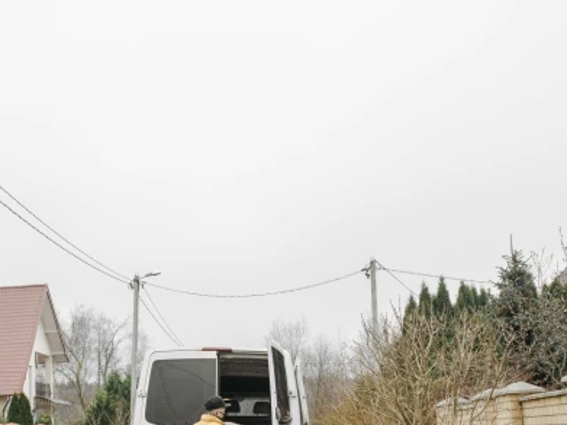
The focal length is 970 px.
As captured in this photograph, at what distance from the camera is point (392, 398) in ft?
36.8

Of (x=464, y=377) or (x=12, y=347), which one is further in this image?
(x=12, y=347)

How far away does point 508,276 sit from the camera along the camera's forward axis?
2629 cm

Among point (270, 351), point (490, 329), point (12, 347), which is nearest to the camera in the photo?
point (270, 351)

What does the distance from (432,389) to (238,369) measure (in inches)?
90.3

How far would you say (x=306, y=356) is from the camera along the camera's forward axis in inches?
2998

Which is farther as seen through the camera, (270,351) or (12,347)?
(12,347)

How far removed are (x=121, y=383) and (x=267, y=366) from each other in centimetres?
2979

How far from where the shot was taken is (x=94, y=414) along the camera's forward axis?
38476mm

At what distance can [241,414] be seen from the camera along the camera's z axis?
490 inches

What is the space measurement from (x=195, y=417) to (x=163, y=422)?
1.17 feet

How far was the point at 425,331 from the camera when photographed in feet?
42.0

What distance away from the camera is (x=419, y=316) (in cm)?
1258

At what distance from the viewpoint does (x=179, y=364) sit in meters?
10.8

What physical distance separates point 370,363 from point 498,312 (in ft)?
47.3

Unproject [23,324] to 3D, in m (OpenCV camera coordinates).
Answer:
(-10.45, 4.50, 38.32)

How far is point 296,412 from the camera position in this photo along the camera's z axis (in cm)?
1068

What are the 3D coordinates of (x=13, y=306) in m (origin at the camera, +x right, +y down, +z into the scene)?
(-11.17, 3.90, 39.38)

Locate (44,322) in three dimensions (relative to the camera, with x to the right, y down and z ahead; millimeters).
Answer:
(-10580, 4876, 42131)

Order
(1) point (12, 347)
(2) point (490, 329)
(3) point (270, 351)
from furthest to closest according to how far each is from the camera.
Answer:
(1) point (12, 347)
(2) point (490, 329)
(3) point (270, 351)

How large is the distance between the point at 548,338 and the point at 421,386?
407 inches

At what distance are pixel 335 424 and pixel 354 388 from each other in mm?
826
